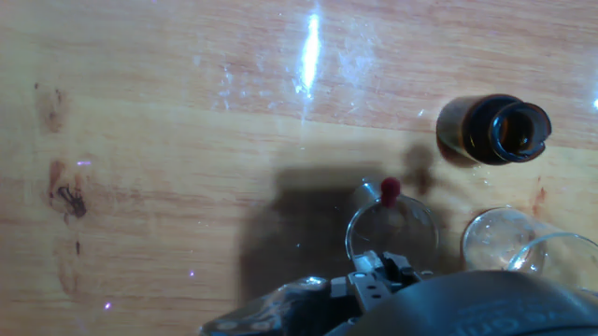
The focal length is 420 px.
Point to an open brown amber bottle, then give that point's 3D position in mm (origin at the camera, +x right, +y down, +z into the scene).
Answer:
(494,130), at (132, -28, 296)

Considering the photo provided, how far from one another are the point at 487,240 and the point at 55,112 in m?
0.424

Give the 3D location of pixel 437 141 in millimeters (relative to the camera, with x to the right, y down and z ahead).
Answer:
(125, -28, 398)

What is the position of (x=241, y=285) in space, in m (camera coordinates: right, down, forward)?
(-0.063, 0.113, 0.419)

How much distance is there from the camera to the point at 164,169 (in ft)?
1.321

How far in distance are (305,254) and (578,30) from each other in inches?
12.83

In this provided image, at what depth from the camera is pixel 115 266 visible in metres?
0.417

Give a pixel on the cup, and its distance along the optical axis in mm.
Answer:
[392,232], 411 mm

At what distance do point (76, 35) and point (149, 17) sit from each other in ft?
0.227

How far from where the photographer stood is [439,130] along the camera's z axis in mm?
389

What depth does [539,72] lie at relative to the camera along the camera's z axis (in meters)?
0.389

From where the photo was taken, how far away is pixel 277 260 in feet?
1.363

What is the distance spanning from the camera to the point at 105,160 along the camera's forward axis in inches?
15.79

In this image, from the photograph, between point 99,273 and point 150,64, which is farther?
point 99,273

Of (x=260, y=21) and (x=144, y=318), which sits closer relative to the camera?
(x=260, y=21)

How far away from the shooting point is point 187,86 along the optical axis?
391mm

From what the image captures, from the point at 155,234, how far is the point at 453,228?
0.289 m

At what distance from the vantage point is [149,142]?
0.399 m
